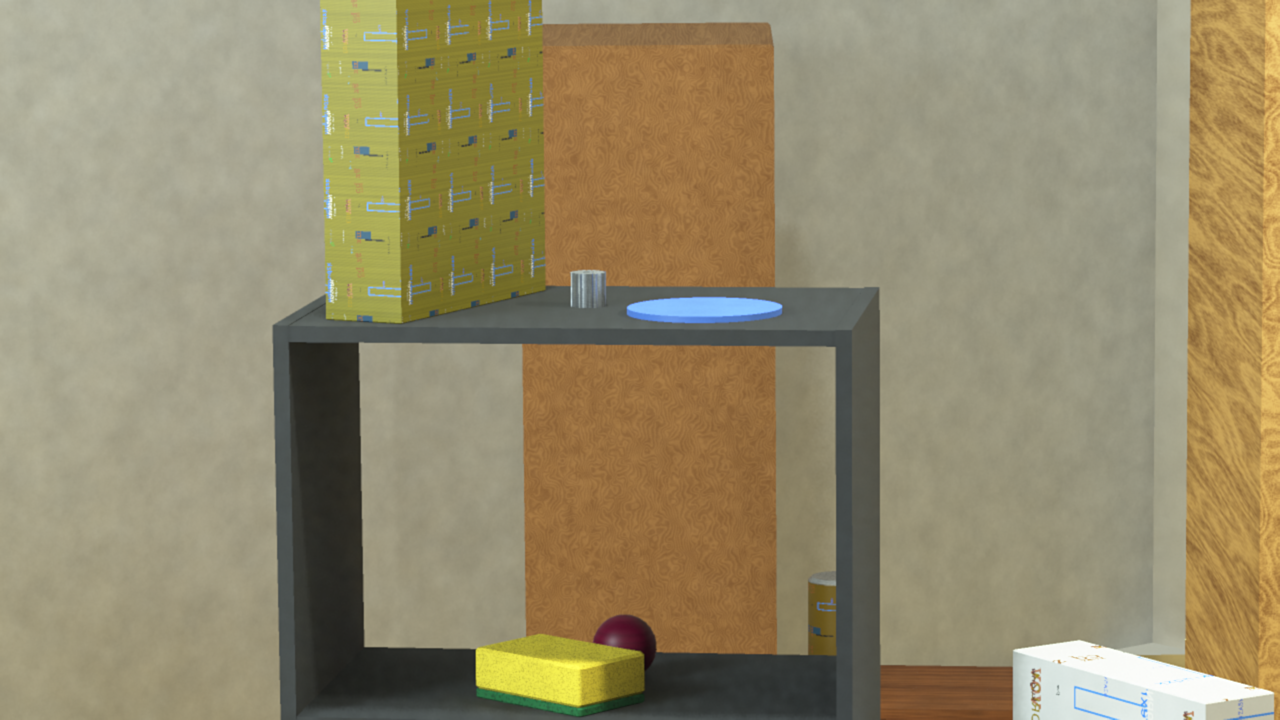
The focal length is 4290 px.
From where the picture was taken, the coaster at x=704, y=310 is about 2.74 meters away.
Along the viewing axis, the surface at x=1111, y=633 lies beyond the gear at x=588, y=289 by 4.55 meters.
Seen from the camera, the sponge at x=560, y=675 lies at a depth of 2.75 meters.
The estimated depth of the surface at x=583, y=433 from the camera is 5.63 meters.
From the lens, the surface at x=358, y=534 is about 2.94 meters away.
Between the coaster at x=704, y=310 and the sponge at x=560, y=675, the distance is 0.25 meters.
